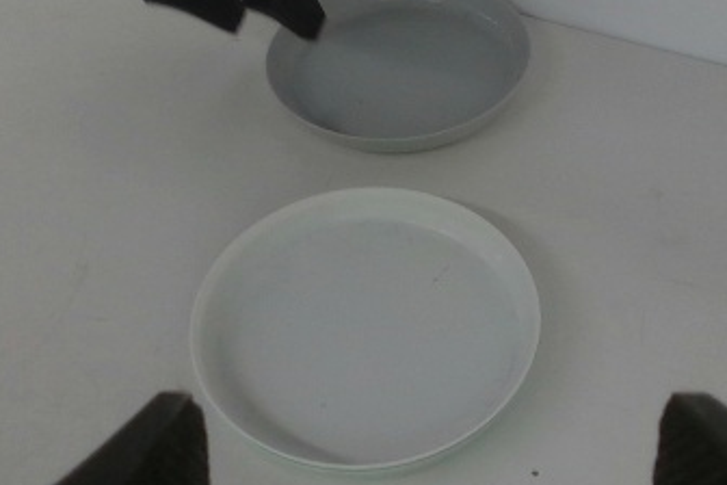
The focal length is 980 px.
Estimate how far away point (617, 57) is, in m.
0.689
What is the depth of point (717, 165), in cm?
60.8
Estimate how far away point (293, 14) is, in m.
0.628
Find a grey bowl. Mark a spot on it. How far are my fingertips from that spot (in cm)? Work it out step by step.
Where the fingertips would meet: pixel (427, 466), depth ≈ 11.9 cm
Grey bowl: pixel (407, 76), depth ≈ 68.9 cm
Forward = object depth - fingertip depth = 68.9 - 11.9 = 57.0 cm
Right of the fingertips ≈ 2.2 cm
Down from the fingertips ≈ -12.0 cm
Straight-line distance = sqrt(forward^2 + right^2 + down^2) = sqrt(57.0^2 + 2.2^2 + (-12.0)^2) = 58.3 cm
